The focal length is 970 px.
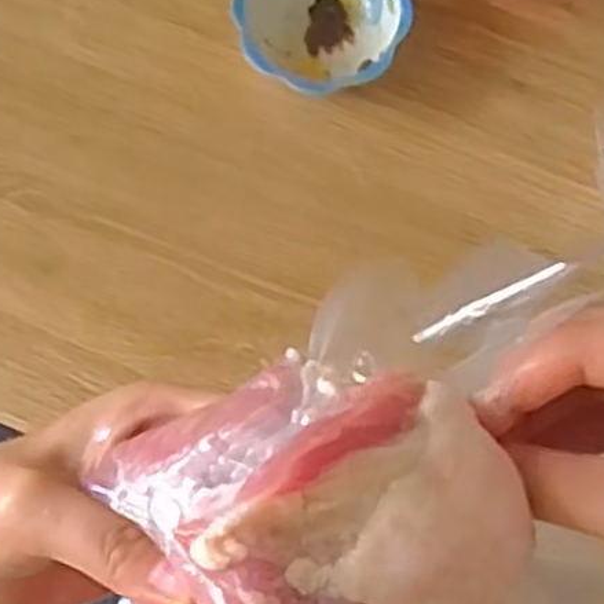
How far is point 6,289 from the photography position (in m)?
0.63

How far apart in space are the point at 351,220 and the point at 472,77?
0.415ft

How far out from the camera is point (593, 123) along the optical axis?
61.5 centimetres

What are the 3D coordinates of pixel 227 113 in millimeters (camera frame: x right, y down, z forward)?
(-47, -118, 611)

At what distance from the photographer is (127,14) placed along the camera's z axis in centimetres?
62.6

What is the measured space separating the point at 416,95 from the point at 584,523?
1.387 feet

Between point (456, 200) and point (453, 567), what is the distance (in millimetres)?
394

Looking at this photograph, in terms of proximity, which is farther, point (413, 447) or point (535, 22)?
point (535, 22)

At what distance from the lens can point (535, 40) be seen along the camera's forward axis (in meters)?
0.64

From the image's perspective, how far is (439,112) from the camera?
24.21 inches

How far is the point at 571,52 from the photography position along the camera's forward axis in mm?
638

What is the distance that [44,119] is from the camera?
0.62 meters

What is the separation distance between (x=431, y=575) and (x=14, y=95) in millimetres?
501

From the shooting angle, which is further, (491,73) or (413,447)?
(491,73)

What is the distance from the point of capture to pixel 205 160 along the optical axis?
60.6 cm

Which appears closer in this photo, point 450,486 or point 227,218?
point 450,486

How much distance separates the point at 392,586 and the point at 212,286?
14.59 inches

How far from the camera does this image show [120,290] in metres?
0.58

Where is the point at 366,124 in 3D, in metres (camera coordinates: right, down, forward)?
(0.040, -0.111, 0.610)

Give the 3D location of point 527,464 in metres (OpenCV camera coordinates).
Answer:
(0.055, 0.040, 0.238)

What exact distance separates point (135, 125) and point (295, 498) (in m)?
0.43
